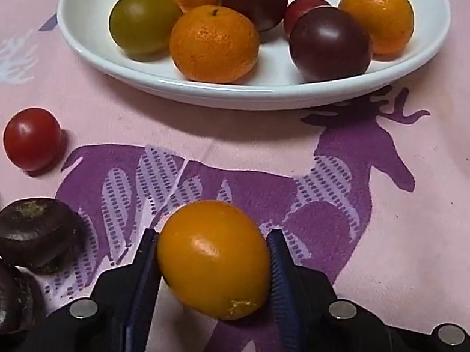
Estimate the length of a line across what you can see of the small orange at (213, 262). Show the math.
Actual size ≈ 3.6 cm
Edge pixels: (213, 200), (213, 317)
Apparent size = 317 - 200 = 117 px
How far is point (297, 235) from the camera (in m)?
0.140
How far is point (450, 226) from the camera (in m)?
0.130
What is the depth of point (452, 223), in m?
0.131
